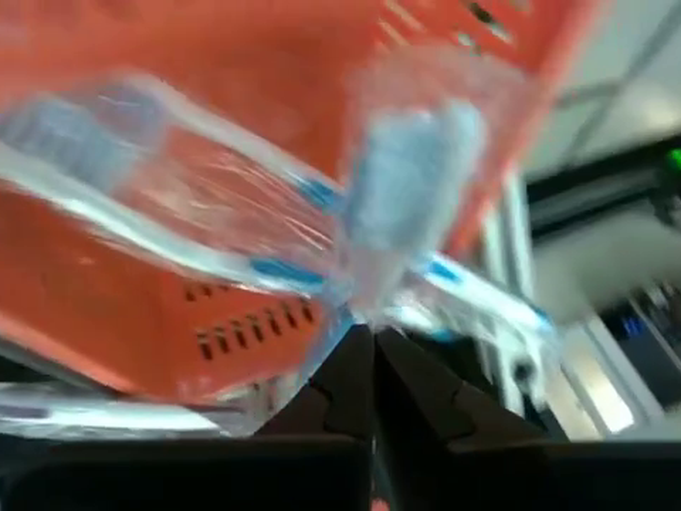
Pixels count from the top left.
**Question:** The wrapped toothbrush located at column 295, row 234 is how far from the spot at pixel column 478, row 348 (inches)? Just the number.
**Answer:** 4.4

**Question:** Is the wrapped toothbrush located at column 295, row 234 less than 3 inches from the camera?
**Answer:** No.

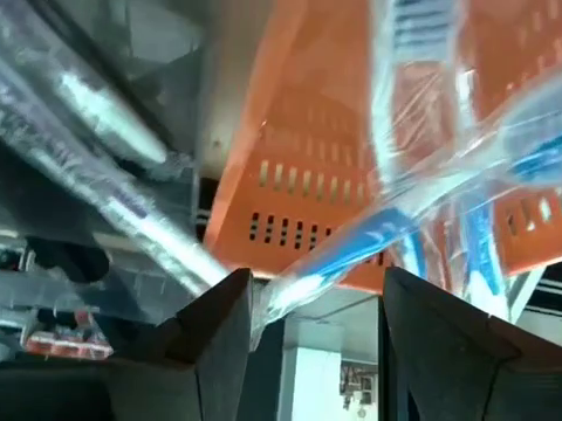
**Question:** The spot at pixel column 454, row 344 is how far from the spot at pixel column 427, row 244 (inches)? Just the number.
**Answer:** 2.7

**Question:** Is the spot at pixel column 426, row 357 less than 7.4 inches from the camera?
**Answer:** Yes.

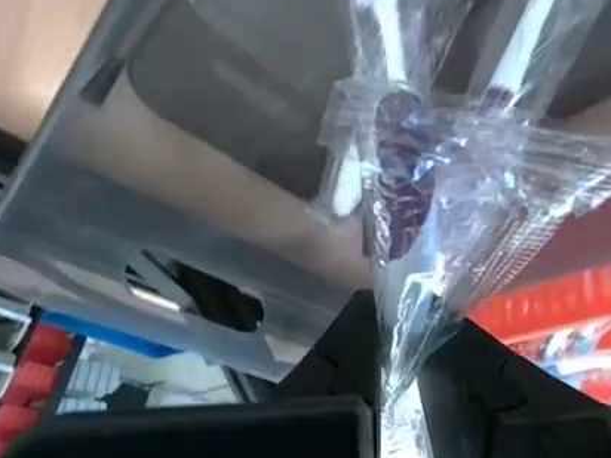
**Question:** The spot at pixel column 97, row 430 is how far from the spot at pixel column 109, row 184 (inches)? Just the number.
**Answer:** 7.7

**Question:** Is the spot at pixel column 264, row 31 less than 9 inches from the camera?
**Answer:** Yes.

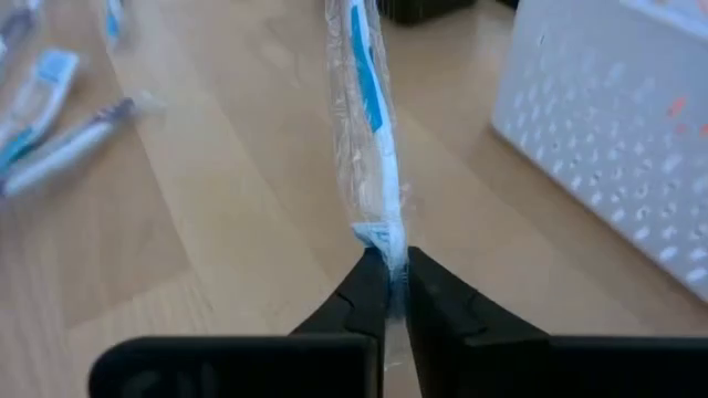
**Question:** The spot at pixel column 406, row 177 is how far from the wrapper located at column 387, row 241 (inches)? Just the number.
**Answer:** 3.2

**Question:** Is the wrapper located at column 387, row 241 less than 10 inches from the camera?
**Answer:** Yes.

